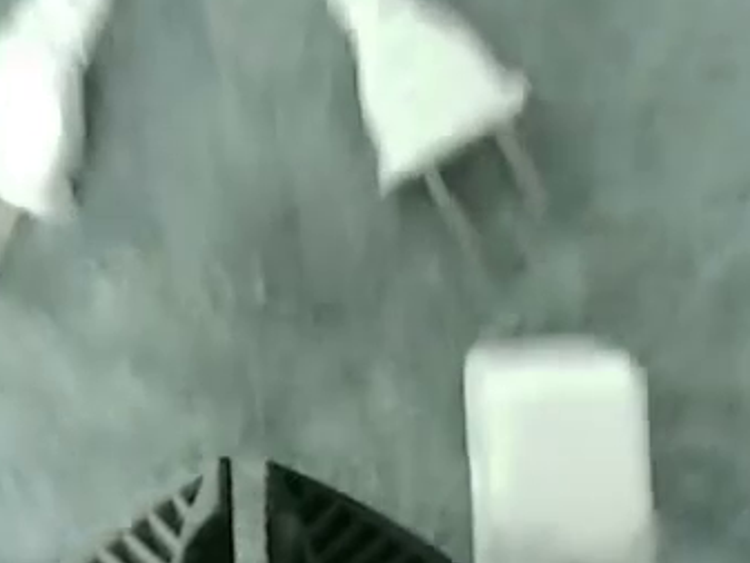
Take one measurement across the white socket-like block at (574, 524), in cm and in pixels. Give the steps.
True size ≈ 2.5 cm
Edges: (475, 531), (652, 520)
Apparent size = √((652 - 475)² + (531 - 520)²) = 177 px
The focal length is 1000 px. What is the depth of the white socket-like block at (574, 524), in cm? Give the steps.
Distance = focal length · true size / apparent size = 1000 · 2.5 / 177 = 14.1 cm
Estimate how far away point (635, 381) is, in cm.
14.6
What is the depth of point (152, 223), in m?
0.160
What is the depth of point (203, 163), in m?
0.160
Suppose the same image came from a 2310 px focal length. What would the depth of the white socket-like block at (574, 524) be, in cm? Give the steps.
Distance = focal length · true size / apparent size = 2310 · 2.5 / 177 = 32.6 cm
